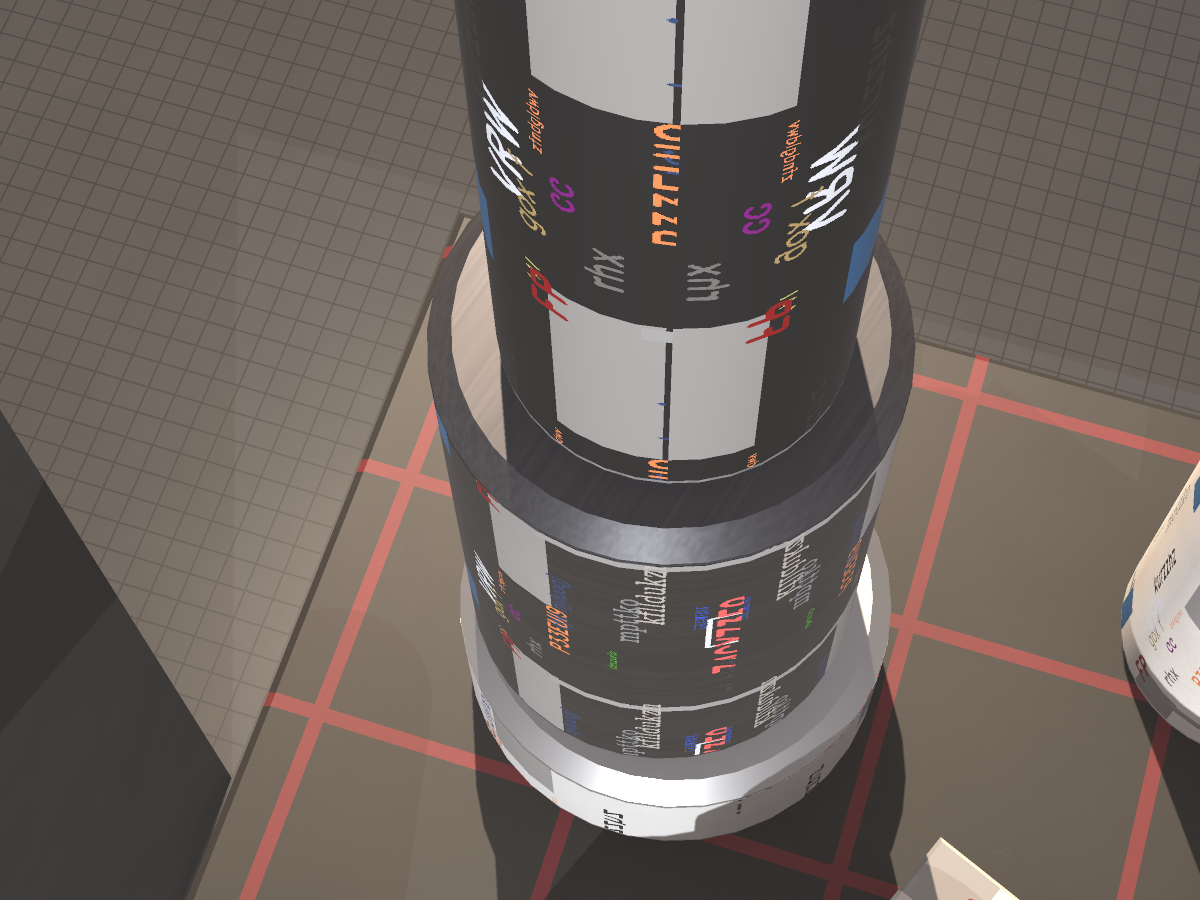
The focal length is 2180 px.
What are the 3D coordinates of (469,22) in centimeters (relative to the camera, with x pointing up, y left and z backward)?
(4.6, 1.4, -23.5)

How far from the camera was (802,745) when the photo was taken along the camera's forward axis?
1.362ft

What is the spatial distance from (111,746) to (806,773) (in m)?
0.63

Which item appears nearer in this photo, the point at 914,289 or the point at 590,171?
the point at 590,171

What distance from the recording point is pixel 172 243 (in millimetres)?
1349

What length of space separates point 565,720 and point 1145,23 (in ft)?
3.65

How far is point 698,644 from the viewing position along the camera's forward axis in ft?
1.15

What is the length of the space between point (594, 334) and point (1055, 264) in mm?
1100

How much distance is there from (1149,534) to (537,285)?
235 mm

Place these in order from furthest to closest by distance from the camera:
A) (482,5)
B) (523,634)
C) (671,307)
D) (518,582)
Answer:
(523,634) → (518,582) → (671,307) → (482,5)

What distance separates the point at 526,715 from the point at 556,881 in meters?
0.04

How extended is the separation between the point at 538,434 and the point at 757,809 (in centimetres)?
13.6

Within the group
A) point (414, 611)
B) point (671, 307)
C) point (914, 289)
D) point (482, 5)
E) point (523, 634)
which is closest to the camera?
point (482, 5)

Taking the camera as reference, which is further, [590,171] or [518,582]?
[518,582]

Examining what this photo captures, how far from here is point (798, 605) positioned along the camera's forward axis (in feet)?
1.15

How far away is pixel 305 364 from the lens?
131.4 centimetres

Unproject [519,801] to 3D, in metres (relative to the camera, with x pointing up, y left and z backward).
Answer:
(-0.072, 0.016, -0.446)

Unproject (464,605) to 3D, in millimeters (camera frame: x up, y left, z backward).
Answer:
(-31, 27, -430)

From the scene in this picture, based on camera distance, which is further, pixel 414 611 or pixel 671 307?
pixel 414 611

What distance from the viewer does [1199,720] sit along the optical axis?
435 millimetres

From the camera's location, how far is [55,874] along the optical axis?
966mm

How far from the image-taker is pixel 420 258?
4.403 ft

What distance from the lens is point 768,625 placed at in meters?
0.35
